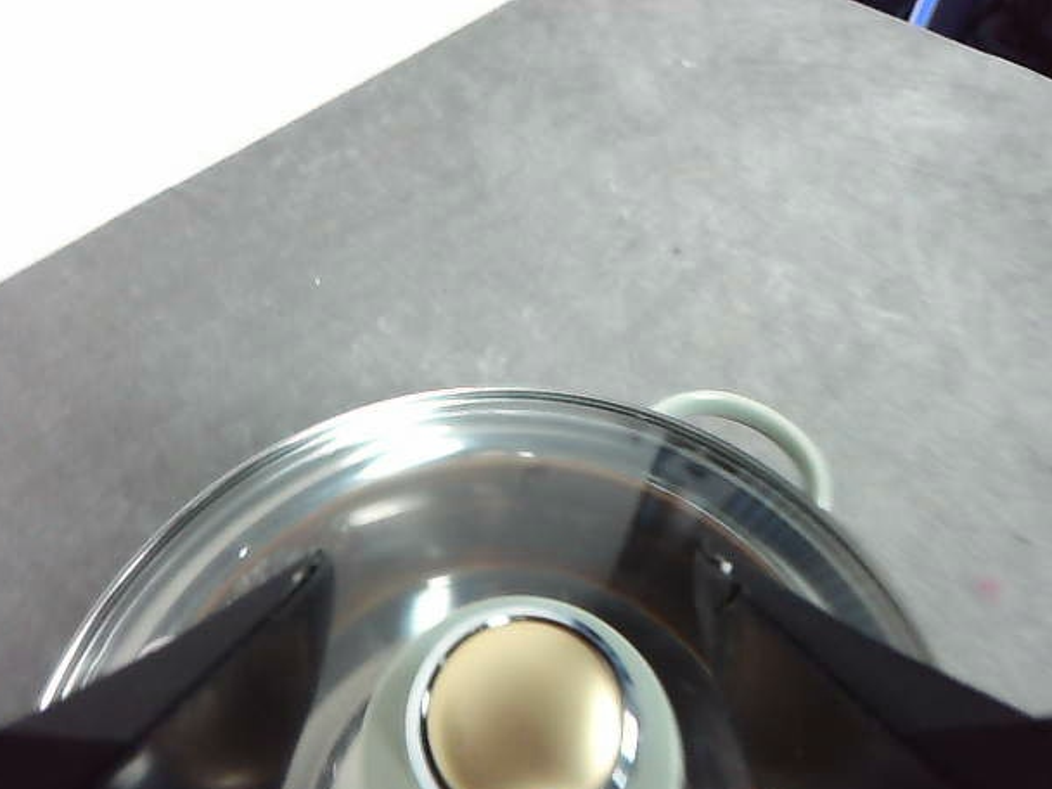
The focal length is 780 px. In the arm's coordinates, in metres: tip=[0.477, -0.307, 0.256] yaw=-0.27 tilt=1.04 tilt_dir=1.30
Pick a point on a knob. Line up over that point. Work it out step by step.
Knob: pixel (523, 715)
Spot straight below the gripper: (515, 660)
Gap right in the picture: about 0.002 m
Gap up in the picture: about -0.010 m
Picture right, in the arm's axes = (cos(yaw), sin(yaw)) = (cos(-0.27), sin(-0.27)) = (0.964, -0.267)
Picture up, in the arm's axes = (-sin(yaw), cos(yaw)) = (0.267, 0.964)
Move = gap right * picture right + gap up * picture up = 0.002 * (0.964, -0.267) + (-0.010) * (0.267, 0.964) = (-0.001, -0.010) m
Target = tip + move = (0.477, -0.307) + (-0.001, -0.010) = (0.476, -0.317) m
Distance to move = sqrt((-0.001)^2 + (-0.010)^2) = 0.010 m
Lined up already (within 0.02 m)? 0.010 < 0.02, so yes
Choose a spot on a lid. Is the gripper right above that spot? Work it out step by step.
Lid: pixel (466, 500)
Spot straight below the gripper: (515, 660)
Gap right in the picture: about -0.017 m
Gap up in the picture: about 0.083 m
Picture right, in the arm's axes = (cos(yaw), sin(yaw)) = (cos(-0.27), sin(-0.27)) = (0.964, -0.267)
Picture up, in the arm's axes = (-sin(yaw), cos(yaw)) = (0.267, 0.964)
Move = gap right * picture right + gap up * picture up = -0.017 * (0.964, -0.267) + 0.083 * (0.267, 0.964) = (0.006, 0.085) m
Target = tip + move = (0.477, -0.307) + (0.006, 0.085) = (0.483, -0.222) m
Distance to move = sqrt(0.006^2 + 0.085^2) = 0.085 m
Lined up (within 0.02 m)? 0.085 >= 0.02, so no
